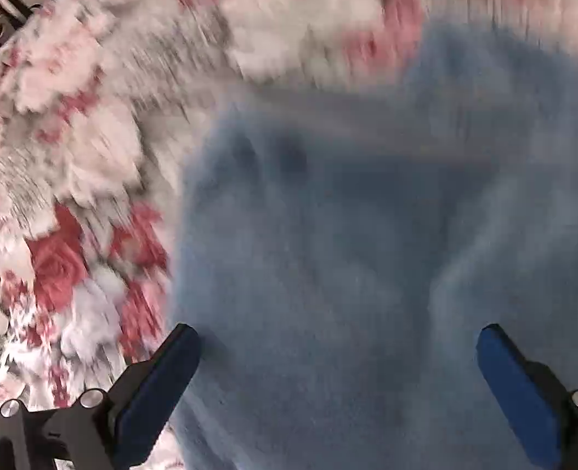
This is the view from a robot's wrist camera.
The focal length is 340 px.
Camera distance of the blue fleece garment @ 452,258 in m? 0.141 m.
What depth does the camera see the spot at pixel 135,396 at in m? 0.077 m.
Which of the spot at pixel 191,125 and the spot at pixel 527,255 is at the greater distance from the camera? The spot at pixel 191,125.
does the spot at pixel 105,363 sit closer to the lens than the spot at pixel 435,224 does
Answer yes or no. No.
Compute the norm of the vector from the spot at pixel 435,224 to the spot at pixel 105,363. I need it in m. 0.217 m.
